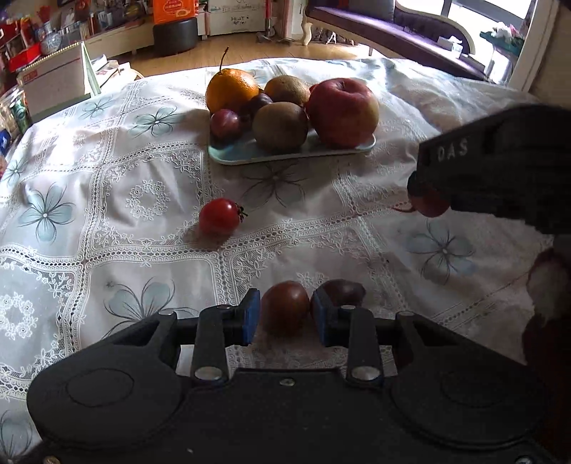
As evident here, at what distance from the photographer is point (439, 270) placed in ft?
0.672

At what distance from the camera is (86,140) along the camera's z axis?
264mm

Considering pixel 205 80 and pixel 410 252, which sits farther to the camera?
pixel 205 80

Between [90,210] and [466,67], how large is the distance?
1.354 metres

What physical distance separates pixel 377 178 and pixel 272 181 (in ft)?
0.361

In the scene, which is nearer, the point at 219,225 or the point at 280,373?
the point at 280,373

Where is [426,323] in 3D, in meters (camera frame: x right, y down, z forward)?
(0.050, 0.033, 0.083)

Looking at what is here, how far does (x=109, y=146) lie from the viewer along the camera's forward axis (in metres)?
0.263

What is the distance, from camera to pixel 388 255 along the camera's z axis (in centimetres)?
21.7

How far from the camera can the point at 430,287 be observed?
0.643 ft

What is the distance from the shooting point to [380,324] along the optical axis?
93mm

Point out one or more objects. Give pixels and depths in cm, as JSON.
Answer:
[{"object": "dark tomato", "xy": [284, 306], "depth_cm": 17.5}]

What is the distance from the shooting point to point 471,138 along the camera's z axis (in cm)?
7.7

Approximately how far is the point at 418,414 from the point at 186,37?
7.941 feet

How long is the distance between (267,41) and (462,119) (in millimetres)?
2176

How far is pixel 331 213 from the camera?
0.245 meters

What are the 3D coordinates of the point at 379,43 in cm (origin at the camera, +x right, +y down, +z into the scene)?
(50.5, -105.5, 114.2)

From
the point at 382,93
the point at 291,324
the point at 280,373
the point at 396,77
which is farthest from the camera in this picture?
the point at 396,77
